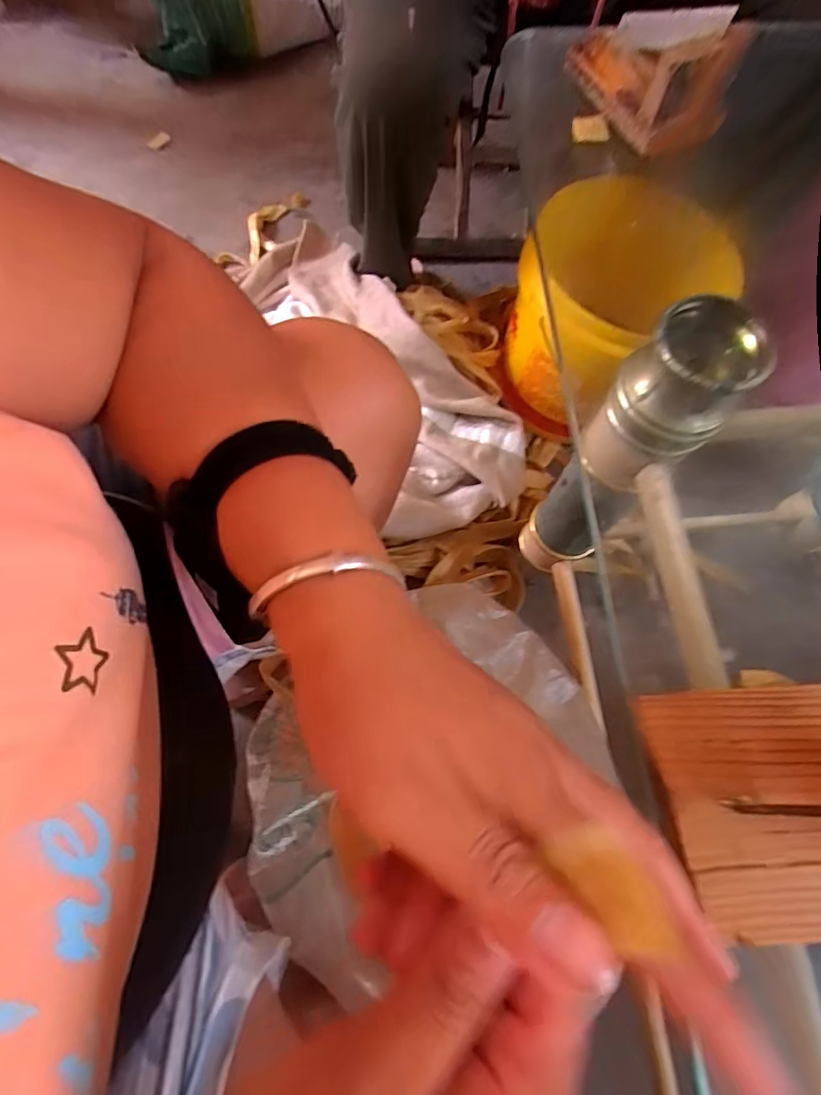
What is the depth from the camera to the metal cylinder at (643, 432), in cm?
48.0
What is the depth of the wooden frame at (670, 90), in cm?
35.6
